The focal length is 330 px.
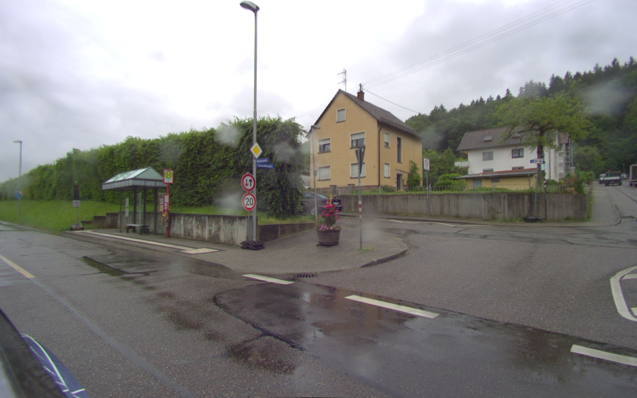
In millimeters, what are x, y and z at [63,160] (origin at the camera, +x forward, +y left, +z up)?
(33123, 25001, 3678)

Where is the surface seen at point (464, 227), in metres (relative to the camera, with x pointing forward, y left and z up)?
(14.24, -6.52, -1.21)

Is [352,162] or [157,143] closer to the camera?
[157,143]

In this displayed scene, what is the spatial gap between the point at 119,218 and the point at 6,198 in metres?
62.4

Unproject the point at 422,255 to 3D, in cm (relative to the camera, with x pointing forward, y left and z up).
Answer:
(865, -286, -146)

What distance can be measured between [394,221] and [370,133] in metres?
14.4

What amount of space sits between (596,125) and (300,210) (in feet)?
60.3

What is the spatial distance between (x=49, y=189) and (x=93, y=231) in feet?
75.4

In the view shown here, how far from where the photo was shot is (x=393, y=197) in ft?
64.2

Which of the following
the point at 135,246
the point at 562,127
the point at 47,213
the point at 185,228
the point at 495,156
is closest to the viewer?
the point at 135,246

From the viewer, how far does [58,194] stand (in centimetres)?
3550

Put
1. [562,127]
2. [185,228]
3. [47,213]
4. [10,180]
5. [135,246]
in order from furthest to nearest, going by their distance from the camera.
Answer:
[10,180]
[47,213]
[562,127]
[185,228]
[135,246]

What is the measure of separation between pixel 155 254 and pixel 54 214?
24.1m

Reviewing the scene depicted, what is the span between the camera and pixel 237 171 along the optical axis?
15.0 meters

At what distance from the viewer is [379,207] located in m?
20.2

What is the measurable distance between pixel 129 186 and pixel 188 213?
2.93 m

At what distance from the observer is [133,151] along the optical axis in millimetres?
21603

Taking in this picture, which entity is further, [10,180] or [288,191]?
[10,180]

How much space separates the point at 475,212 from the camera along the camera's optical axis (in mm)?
16634

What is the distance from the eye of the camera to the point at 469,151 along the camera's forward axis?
56.7 metres

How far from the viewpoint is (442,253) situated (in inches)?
348

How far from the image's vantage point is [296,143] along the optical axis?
44.1 feet

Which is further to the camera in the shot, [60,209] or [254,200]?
[60,209]
